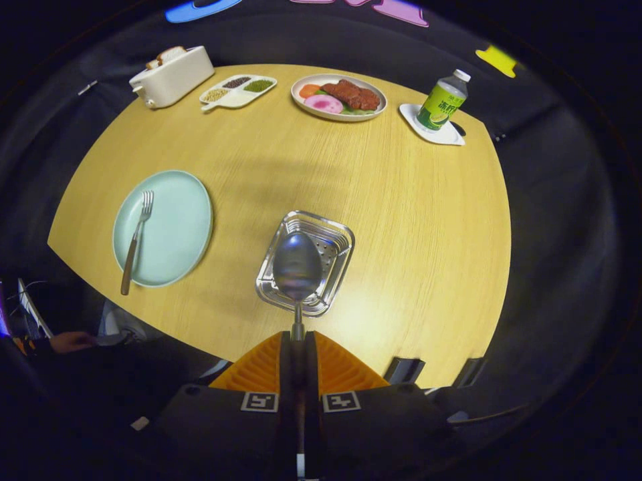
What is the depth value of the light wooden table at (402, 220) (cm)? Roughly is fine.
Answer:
Approx. 32 cm.
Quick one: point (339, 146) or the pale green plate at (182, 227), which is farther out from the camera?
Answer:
Point (339, 146).
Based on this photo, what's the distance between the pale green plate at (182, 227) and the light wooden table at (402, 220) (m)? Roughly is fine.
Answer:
Approx. 0.34 m.
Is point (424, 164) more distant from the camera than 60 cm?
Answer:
Nope.
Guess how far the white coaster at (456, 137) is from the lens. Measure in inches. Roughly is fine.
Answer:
Approx. 14 in.
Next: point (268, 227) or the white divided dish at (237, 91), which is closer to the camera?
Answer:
Point (268, 227).
